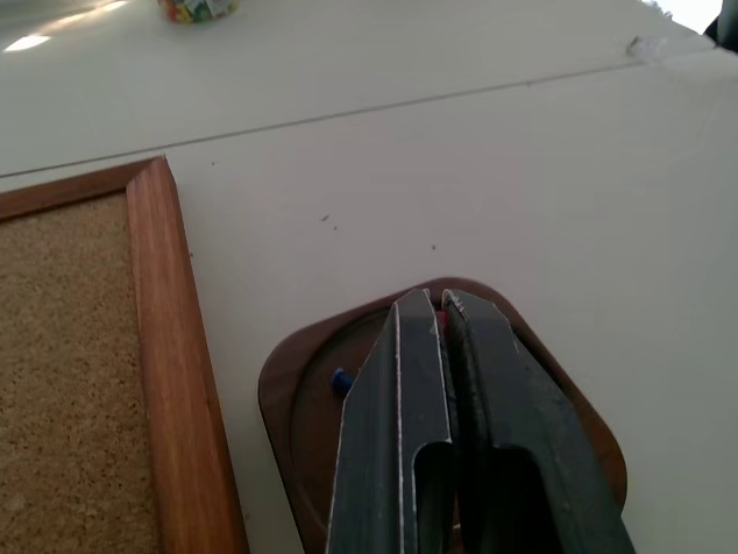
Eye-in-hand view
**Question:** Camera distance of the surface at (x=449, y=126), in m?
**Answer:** 0.264 metres

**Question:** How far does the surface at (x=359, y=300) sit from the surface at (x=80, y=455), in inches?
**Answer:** 4.1 inches

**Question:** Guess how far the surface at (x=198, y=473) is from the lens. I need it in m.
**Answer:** 0.125 metres

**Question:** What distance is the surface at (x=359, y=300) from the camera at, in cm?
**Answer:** 18.0 centimetres

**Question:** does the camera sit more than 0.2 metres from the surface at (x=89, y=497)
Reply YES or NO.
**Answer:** NO

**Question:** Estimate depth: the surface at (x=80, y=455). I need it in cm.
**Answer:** 13.0 centimetres

